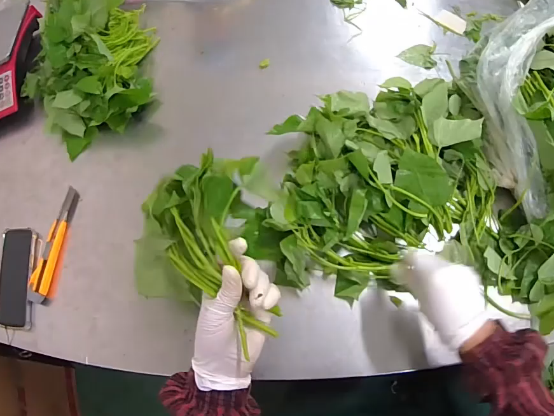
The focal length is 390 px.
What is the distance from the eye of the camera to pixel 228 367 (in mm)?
352

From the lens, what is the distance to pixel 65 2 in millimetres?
553

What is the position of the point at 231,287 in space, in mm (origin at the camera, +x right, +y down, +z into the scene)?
(-43, 72, 350)

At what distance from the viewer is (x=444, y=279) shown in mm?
361

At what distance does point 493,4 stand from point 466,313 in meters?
0.808

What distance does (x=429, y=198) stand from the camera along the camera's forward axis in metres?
0.504

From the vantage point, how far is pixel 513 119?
456 millimetres

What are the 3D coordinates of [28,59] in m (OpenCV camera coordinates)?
(-0.632, -0.325, 0.768)

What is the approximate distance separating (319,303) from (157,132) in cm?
41.0

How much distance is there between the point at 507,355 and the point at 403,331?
18.3 centimetres

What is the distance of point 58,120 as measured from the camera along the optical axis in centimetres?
63.4

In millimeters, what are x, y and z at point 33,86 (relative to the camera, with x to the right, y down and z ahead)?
(-538, -231, 689)

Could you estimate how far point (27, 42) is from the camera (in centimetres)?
75.4

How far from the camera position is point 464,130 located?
1.633 ft

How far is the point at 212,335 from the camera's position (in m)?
0.352

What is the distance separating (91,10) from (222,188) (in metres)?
0.474
